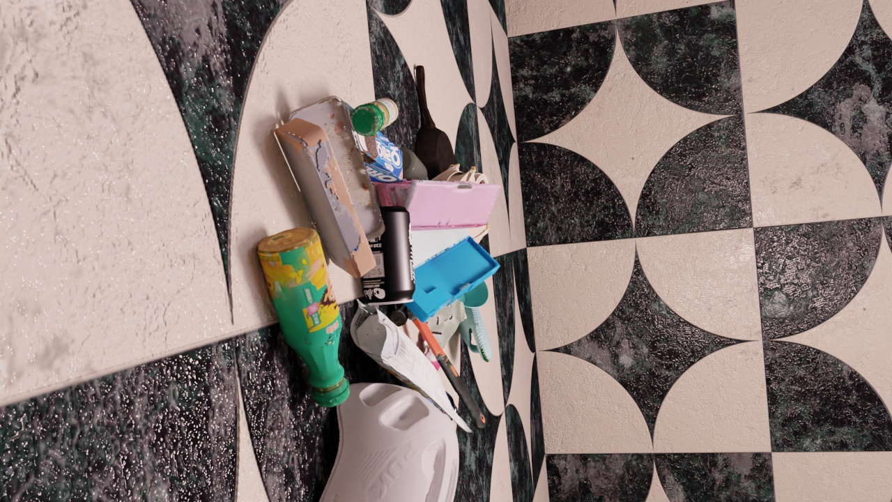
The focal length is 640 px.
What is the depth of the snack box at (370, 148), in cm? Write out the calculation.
Edges: (342, 100), (376, 182)
Actual span ≈ 13.0 cm
Apparent span = √((376 − 342)² + (182 − 100)²) = 89 px
Depth = focal length × actual span ÷ apparent span = 640 × 13.0 ÷ 89 = 93.5 cm
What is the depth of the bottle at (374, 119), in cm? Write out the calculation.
Edges: (352, 123), (398, 109)
Actual span ≈ 6.7 cm
Apparent span = √((398 − 352)² + (123 − 109)²) = 48 px
Depth = focal length × actual span ÷ apparent span = 640 × 6.7 ÷ 48 = 89.3 cm
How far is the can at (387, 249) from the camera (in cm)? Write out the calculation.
Edges: (388, 206), (387, 304)
Actual span ≈ 15.0 cm
Apparent span = √((388 − 387)² + (304 − 206)²) = 98 px
Depth = focal length × actual span ÷ apparent span = 640 × 15.0 ÷ 98 = 98.0 cm
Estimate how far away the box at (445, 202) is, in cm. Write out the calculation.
Edges: (376, 189), (500, 189)
Actual span ≈ 21.8 cm
Apparent span = 500 − 376 = 124 px
Depth = focal length × actual span ÷ apparent span = 640 × 21.8 ÷ 124 = 112.5 cm
